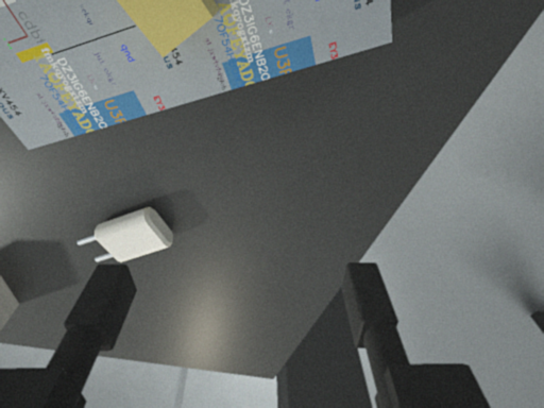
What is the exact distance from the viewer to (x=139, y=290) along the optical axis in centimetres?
27.9

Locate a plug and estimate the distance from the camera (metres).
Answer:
(132, 235), 0.219 metres

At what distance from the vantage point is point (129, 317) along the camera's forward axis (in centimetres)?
30.2

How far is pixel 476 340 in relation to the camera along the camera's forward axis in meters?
2.153

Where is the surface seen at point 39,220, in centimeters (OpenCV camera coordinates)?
(-16.6, 1.2, 22.9)

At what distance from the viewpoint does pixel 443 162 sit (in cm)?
130.5

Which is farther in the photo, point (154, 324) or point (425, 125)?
point (154, 324)

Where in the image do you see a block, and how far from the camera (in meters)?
[169,19], 0.118 meters

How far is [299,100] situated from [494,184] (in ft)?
5.001

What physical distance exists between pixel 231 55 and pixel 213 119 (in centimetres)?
4.6

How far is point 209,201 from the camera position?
223 mm

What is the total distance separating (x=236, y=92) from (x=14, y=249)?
8.37 inches

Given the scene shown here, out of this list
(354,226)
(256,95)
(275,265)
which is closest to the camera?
(256,95)

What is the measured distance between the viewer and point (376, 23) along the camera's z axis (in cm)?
14.3

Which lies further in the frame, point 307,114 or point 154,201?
point 154,201

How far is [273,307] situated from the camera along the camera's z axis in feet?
0.982

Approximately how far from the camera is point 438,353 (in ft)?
7.355

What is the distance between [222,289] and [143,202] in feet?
0.350

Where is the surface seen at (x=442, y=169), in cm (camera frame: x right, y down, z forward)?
(70.6, -14.3, 132.7)
